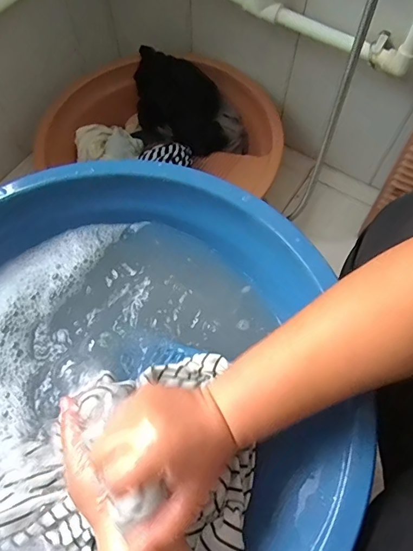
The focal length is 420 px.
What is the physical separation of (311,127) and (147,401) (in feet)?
2.790

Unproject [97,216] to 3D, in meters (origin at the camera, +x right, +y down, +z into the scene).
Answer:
(-0.136, -0.073, 0.523)

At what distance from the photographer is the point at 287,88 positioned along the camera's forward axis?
940mm

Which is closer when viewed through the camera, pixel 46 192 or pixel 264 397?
pixel 264 397

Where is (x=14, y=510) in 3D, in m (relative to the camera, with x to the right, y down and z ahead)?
(-0.178, 0.218, 0.392)

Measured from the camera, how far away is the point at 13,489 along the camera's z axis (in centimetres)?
39.9

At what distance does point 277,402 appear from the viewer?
30.4 cm

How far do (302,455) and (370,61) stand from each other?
2.163 ft

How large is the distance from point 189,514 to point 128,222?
345mm

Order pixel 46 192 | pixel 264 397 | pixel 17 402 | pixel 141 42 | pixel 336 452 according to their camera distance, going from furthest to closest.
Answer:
pixel 141 42 > pixel 46 192 > pixel 17 402 > pixel 336 452 > pixel 264 397

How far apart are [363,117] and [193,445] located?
0.791 metres

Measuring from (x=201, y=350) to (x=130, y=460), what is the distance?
0.645 ft

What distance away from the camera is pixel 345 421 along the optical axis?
353 millimetres

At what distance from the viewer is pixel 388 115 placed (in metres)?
0.821

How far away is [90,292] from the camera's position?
50.0 centimetres

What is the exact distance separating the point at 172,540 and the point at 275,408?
110mm

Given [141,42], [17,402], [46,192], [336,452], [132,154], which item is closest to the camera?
[336,452]

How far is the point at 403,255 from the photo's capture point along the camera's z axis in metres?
0.292

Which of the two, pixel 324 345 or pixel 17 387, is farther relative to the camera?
pixel 17 387

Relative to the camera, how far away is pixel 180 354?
462mm

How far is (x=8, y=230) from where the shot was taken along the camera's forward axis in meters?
0.495

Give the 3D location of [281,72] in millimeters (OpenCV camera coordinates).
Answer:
(162, -441, 916)

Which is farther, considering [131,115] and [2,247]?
[131,115]
